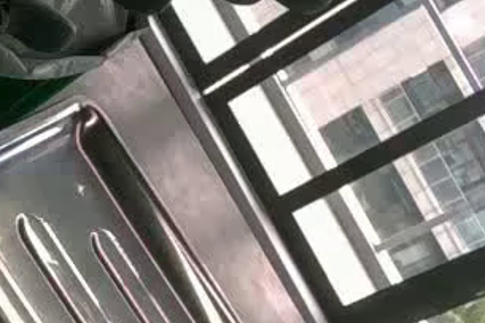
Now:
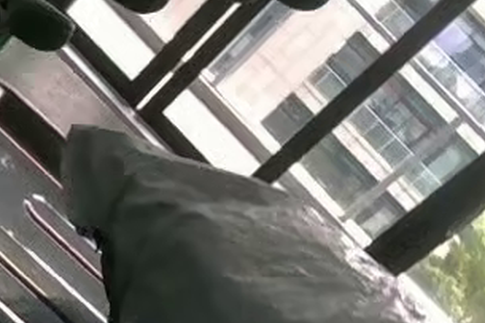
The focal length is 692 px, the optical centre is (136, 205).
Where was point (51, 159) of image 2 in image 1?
[124, 194]
